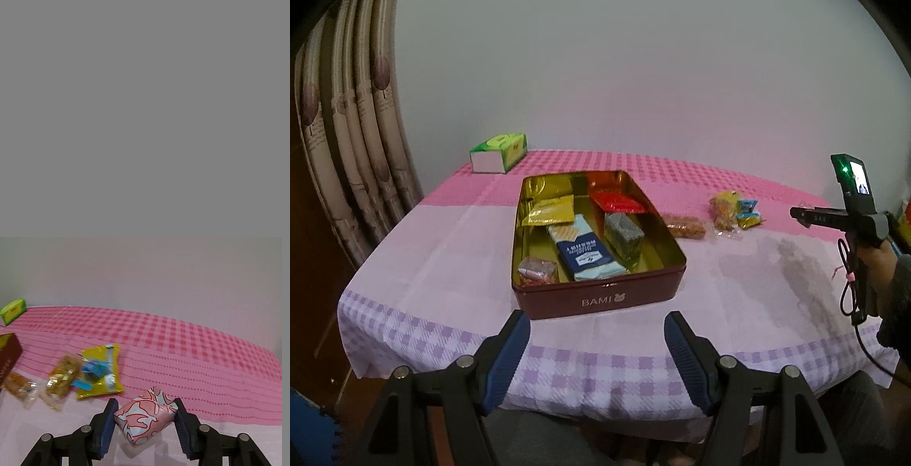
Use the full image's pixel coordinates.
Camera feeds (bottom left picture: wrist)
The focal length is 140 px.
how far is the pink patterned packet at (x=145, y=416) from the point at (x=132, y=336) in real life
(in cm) 23.8 cm
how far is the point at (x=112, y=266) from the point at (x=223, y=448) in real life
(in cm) 43.7 cm
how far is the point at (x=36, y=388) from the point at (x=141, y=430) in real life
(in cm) 21.0 cm
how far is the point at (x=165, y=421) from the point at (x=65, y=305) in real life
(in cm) 52.1 cm
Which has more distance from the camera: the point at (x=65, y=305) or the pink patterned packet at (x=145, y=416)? The point at (x=65, y=305)
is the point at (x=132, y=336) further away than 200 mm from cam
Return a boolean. True
